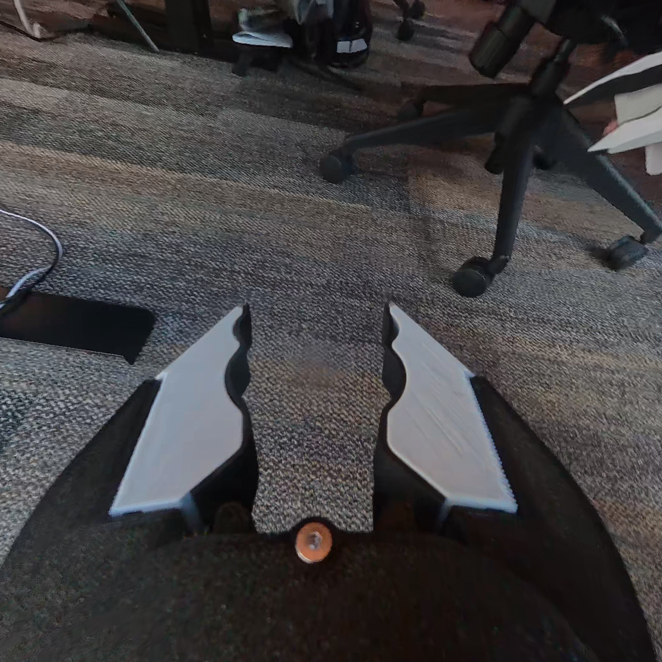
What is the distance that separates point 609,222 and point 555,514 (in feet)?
3.341

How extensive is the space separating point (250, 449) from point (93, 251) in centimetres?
60.3

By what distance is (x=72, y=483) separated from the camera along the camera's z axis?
6.2 centimetres

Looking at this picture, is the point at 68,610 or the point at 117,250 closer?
the point at 68,610

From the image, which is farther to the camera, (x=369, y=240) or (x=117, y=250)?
(x=369, y=240)

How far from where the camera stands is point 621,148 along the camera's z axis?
0.893ft

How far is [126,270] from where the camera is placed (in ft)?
1.666

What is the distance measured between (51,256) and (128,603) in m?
0.640

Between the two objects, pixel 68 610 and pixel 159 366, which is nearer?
pixel 68 610

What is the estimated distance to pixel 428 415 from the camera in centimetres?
8.1

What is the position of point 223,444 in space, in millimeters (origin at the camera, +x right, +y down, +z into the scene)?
(-25, 26, 71)

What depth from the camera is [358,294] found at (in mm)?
552

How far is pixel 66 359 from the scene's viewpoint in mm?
409

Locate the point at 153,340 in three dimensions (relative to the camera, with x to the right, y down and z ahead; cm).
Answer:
(-25.1, 1.5, 44.4)

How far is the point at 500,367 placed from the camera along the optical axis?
0.509 meters

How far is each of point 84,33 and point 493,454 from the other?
153.2cm

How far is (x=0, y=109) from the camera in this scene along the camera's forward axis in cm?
70.5

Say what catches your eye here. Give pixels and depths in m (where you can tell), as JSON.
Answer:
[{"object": "chair", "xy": [519, 157], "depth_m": 0.575}, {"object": "white cable", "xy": [24, 219]}]
